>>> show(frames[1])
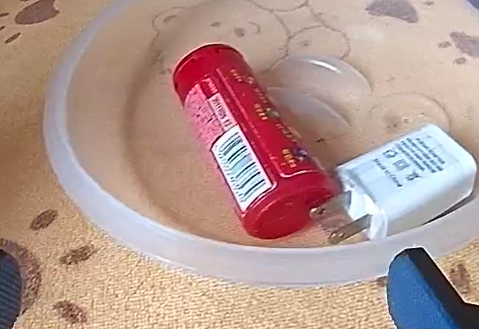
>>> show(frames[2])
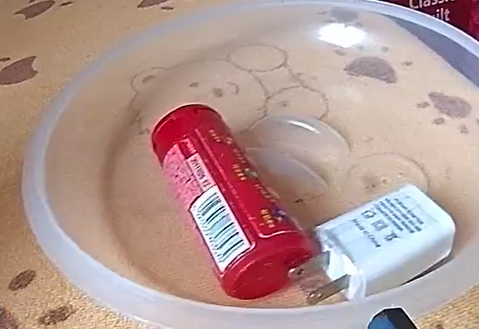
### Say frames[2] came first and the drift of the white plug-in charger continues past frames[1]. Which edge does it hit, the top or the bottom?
The top

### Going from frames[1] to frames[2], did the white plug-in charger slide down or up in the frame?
Down

